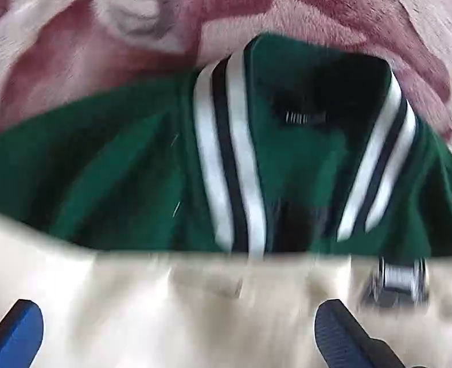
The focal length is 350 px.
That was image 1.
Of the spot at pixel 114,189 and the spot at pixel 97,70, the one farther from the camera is the spot at pixel 97,70.
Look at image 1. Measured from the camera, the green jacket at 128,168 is 22.6 centimetres away.
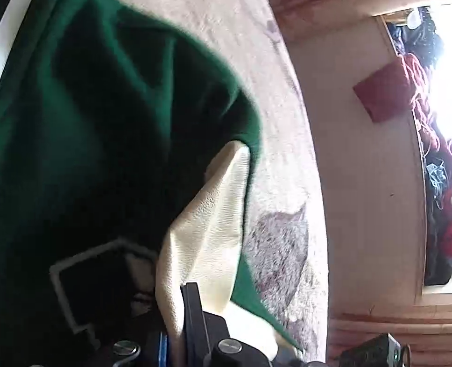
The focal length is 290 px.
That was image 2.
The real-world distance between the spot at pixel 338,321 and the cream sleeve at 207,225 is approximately 145.2 centimetres.
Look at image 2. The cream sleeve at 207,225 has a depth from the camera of 11.8 centimetres.
